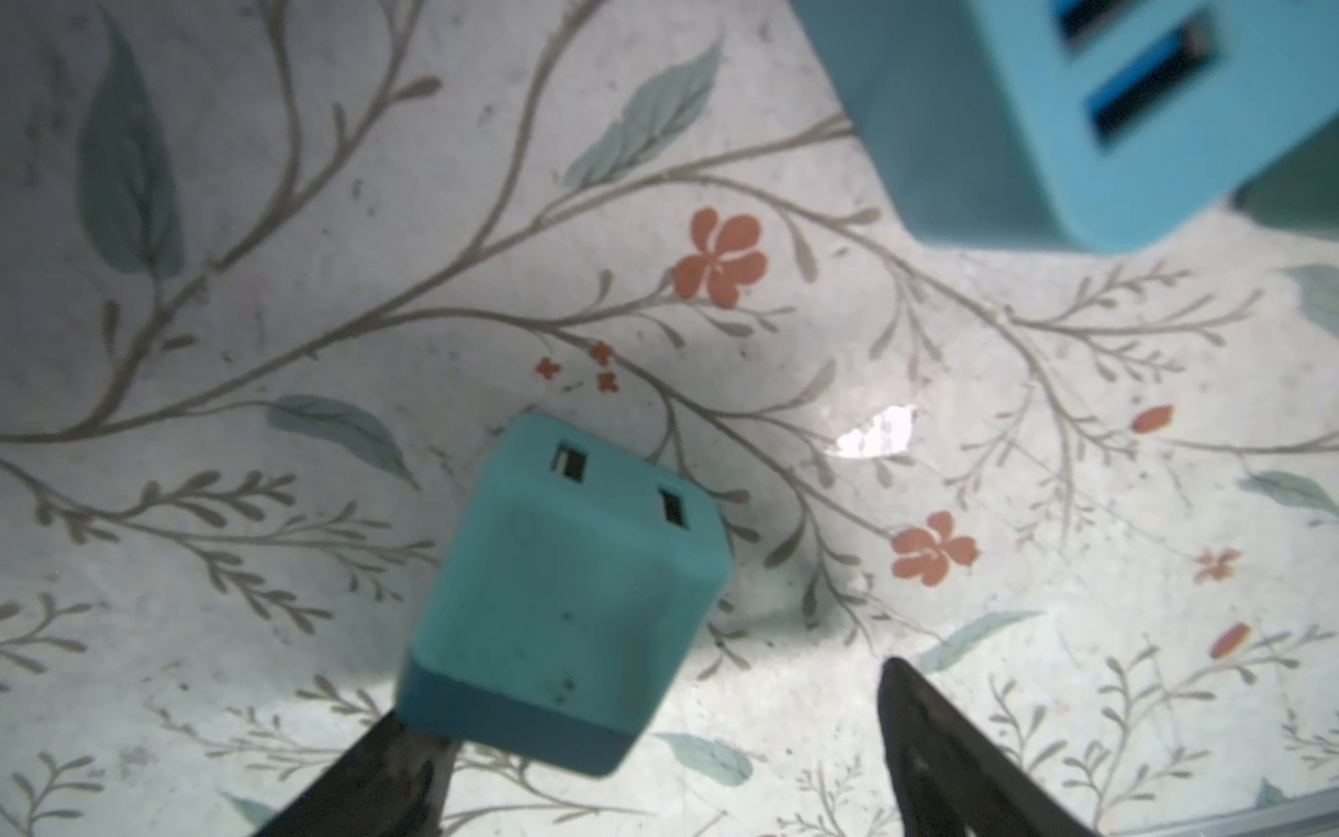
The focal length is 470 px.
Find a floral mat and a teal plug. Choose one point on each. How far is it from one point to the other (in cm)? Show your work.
Floral mat: pixel (290, 217), depth ≈ 7.2 cm
Teal plug: pixel (565, 609), depth ≈ 6.8 cm
Offset in the image plane ≈ 6.9 cm
Depth offset = 7.2 - 6.8 = 0.4 cm
Distance = √(offset in the image plane² + depth offset²) = √(6.9² + 0.4²) = 6.9 cm
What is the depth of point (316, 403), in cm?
8.2
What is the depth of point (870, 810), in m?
0.131
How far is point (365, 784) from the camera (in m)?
0.065
